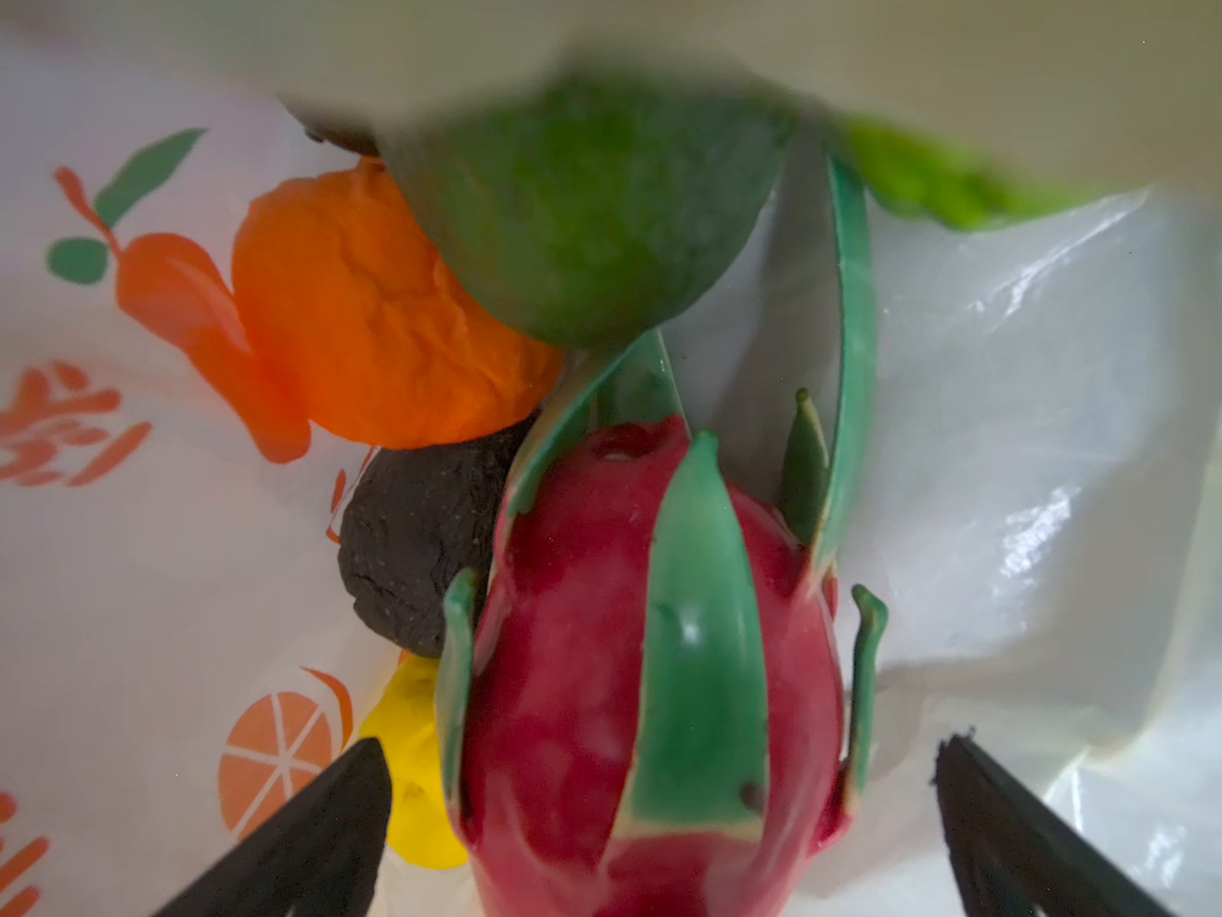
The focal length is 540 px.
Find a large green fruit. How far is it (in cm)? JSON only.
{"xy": [587, 195], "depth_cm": 6.5}
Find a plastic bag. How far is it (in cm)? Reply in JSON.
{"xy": [1152, 548], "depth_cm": 12.5}
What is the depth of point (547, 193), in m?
0.065
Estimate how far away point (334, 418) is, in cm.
11.9
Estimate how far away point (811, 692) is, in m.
0.103
